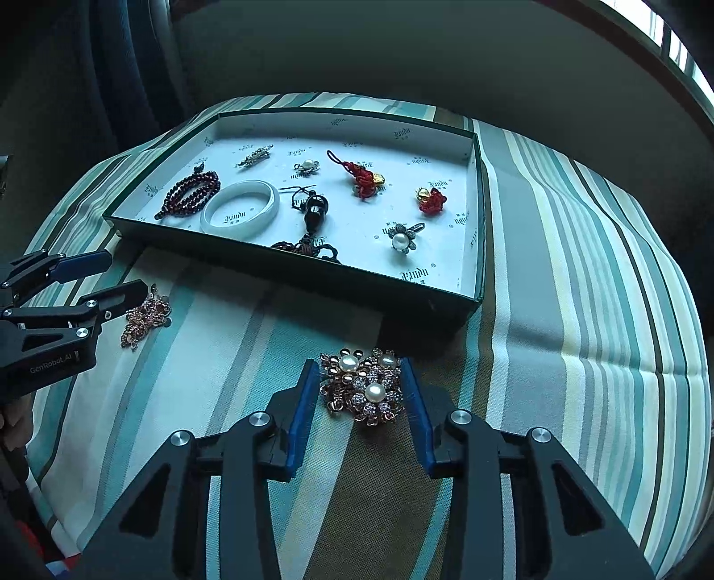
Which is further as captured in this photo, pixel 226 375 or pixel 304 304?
pixel 304 304

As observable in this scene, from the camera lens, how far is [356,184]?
22.0 cm

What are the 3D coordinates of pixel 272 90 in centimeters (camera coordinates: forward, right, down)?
(56.4, -24.1, -57.7)

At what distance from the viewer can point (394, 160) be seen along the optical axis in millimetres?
243

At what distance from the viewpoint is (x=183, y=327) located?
0.15 m

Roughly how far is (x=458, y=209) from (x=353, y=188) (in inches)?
3.45

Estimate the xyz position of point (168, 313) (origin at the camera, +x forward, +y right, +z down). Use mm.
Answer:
(155, -132, 10)

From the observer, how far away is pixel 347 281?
140 mm

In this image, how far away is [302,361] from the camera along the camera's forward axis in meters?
0.14

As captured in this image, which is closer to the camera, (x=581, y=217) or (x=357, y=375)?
(x=357, y=375)

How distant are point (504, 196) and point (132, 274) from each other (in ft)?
1.14

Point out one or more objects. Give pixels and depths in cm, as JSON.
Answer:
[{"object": "pearl flower brooch", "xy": [364, 386], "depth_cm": 12.8}]

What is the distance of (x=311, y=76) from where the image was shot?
1.635ft

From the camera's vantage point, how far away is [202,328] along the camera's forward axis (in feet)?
0.50

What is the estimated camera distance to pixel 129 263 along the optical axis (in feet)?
0.59

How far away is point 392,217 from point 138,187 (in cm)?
26.9

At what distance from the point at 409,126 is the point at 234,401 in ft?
0.94

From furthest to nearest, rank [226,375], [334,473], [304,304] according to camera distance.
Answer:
[304,304]
[226,375]
[334,473]
